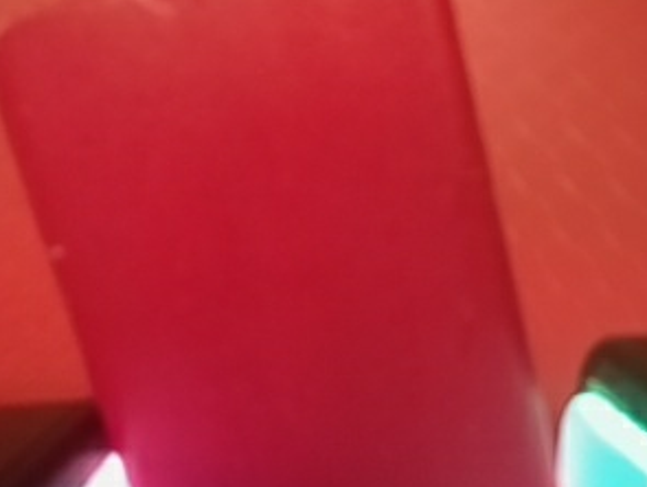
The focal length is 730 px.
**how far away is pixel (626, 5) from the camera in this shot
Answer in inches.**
Pixel (626, 5) sits about 6.0in away.

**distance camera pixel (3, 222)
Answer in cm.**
Close to 16.9cm.

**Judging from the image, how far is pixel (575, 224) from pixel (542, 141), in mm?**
roughly 21mm

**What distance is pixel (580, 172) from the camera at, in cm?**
About 16.0cm from the camera.

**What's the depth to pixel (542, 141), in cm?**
Around 15.9cm.

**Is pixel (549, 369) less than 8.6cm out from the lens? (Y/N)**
N

